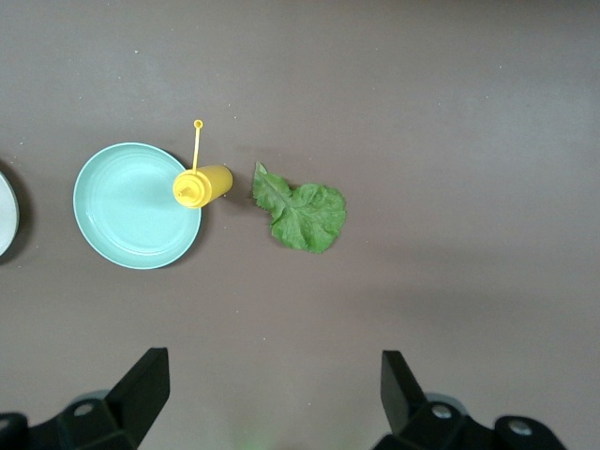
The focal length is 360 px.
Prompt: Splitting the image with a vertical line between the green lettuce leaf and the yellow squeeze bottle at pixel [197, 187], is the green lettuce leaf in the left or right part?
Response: right

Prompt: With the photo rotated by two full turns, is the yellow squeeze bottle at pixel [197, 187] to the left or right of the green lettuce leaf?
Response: left

